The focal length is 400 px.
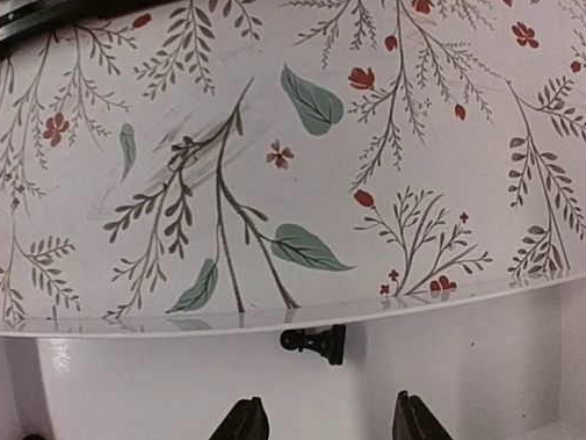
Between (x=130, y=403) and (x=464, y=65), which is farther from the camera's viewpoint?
(x=464, y=65)

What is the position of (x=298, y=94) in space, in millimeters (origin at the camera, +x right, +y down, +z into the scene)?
(2, -52, 159)

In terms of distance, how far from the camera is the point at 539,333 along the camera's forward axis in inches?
6.01

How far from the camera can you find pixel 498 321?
0.500 feet

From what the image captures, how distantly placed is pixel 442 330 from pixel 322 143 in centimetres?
9.2

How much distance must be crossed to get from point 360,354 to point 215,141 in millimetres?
103

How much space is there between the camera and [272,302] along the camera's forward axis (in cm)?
15.0

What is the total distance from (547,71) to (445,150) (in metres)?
0.083

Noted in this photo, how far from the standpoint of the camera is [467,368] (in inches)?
5.89

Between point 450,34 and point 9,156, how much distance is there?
21.6cm

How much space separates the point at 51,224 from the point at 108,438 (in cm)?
9.4

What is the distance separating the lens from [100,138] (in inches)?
6.03

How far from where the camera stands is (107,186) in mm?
152

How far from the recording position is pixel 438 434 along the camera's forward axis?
0.229 feet

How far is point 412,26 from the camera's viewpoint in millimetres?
165

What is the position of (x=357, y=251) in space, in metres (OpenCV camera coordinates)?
(0.025, 0.012, 0.154)

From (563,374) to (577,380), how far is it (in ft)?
0.035

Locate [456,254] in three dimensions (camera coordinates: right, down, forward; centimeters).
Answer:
(6.8, 1.5, 15.6)

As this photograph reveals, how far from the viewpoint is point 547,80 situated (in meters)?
0.167

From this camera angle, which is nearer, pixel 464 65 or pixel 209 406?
pixel 209 406
